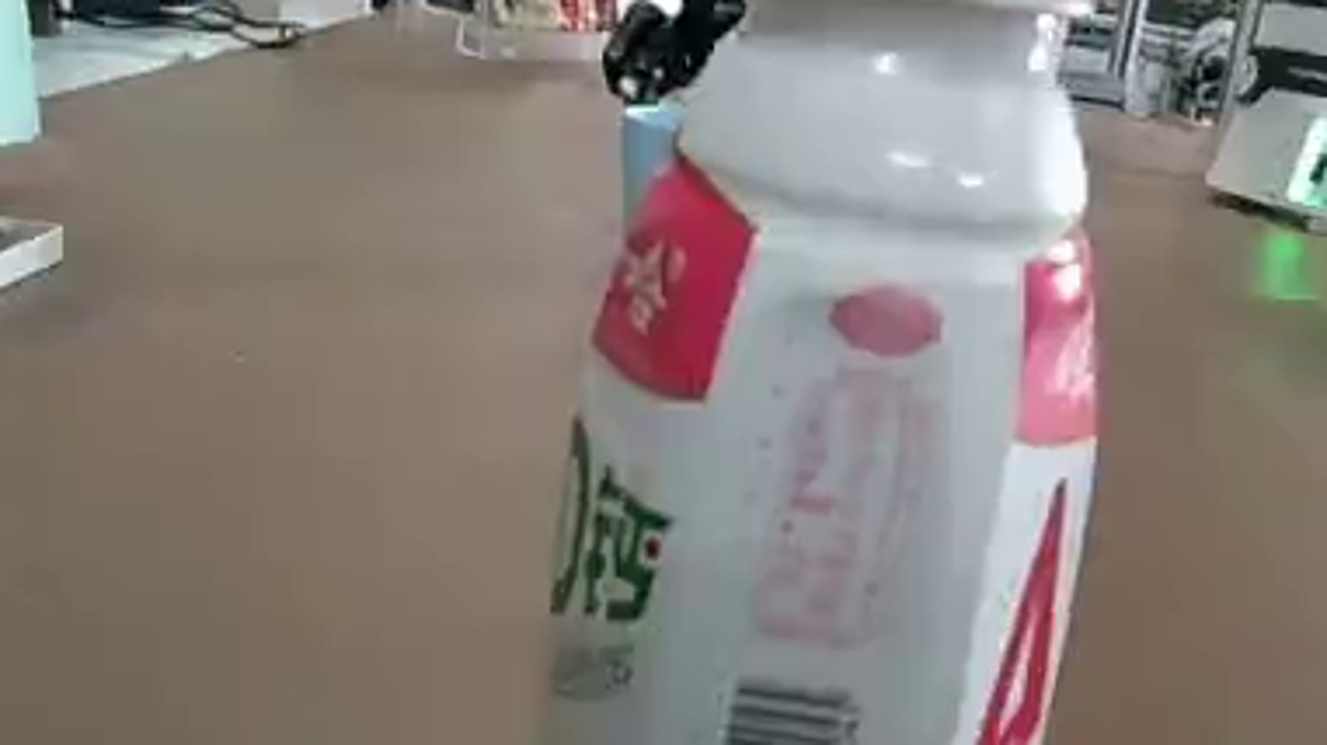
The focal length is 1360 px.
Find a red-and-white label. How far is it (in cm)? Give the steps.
Pixel: (673, 283)
Edge pixels: (642, 386), (709, 185)
Size in the image = sqrt((709 - 642)^2 + (386 - 185)^2) = 212 px
Actual size ≈ 2.2 cm
Depth = focal length * actual size / size in the image = 1360 * 2.2 / 212 = 14.1 cm
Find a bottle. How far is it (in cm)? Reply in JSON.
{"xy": [837, 402], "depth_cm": 13.5}
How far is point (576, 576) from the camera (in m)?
0.156
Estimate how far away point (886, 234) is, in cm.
13.3
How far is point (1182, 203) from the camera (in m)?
1.231
